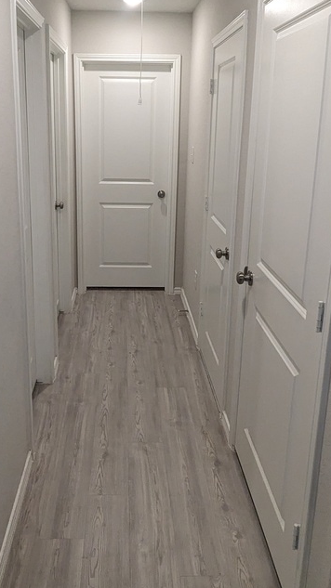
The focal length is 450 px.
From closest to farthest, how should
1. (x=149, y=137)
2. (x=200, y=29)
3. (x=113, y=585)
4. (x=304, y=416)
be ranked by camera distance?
(x=304, y=416)
(x=113, y=585)
(x=200, y=29)
(x=149, y=137)

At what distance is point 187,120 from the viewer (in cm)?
356

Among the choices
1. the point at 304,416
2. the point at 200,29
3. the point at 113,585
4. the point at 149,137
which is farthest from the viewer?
the point at 149,137

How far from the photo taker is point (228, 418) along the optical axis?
238cm

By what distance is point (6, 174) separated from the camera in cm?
155

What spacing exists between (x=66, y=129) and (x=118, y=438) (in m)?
2.17

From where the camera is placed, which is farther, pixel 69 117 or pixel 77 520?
pixel 69 117

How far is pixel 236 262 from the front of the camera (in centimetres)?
212

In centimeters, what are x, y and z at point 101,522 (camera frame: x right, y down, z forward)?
(-26, 87, 192)

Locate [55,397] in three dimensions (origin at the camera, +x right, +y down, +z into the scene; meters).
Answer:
(-0.62, 0.56, 2.63)

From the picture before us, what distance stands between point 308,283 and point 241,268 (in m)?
0.71

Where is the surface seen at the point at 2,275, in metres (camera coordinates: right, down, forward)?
(-0.57, -0.07, 1.57)

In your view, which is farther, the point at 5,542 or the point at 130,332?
the point at 130,332

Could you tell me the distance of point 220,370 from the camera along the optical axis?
2531 millimetres

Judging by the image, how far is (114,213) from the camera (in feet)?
12.7

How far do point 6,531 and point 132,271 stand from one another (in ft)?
8.50

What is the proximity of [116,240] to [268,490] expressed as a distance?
2607 mm

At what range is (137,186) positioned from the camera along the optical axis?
3797 millimetres

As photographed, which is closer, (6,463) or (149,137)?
(6,463)

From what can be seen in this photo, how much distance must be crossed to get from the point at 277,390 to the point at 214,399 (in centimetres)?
107

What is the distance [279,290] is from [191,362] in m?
1.55

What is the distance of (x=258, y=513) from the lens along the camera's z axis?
6.39ft

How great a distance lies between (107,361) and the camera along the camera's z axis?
2.98 m
